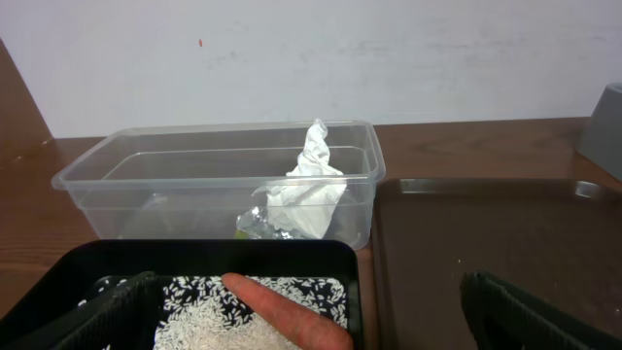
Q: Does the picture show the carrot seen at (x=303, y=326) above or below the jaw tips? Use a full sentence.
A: The carrot seen at (x=303, y=326) appears below the jaw tips in the picture.
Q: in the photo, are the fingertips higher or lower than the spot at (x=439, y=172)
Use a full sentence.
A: The fingertips are lower in the photo.
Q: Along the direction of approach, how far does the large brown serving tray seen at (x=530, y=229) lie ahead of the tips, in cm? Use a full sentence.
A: Counting only the direction the gripper points, the large brown serving tray seen at (x=530, y=229) is ahead of the jaw tips by 21.4 centimeters.
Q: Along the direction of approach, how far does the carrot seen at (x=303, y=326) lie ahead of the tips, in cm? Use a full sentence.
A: Counting only the direction the gripper points, the carrot seen at (x=303, y=326) is ahead of the jaw tips by 9.0 centimeters.
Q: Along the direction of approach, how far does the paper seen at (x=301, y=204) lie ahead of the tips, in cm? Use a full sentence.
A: Counting only the direction the gripper points, the paper seen at (x=301, y=204) is ahead of the jaw tips by 18.5 centimeters.
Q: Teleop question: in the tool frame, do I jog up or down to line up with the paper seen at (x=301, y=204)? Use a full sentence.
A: To aim directly at the paper seen at (x=301, y=204), the end effector must shift, in its own frame, down.
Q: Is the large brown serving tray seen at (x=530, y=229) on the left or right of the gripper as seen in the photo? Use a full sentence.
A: For alignment with the large brown serving tray seen at (x=530, y=229), the direction of travel is right.
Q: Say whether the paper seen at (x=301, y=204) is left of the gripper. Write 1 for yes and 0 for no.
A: 1
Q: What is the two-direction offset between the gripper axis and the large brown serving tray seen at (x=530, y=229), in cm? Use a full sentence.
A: The alignment correction needed for the large brown serving tray seen at (x=530, y=229) in the gripper's own frame is 23.9 centimeters right and 13.4 centimeters down.
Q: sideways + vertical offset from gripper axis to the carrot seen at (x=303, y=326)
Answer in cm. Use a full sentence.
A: The alignment correction needed for the carrot seen at (x=303, y=326) in gripper coordinates is 0.7 centimeters left and 13.2 centimeters down.
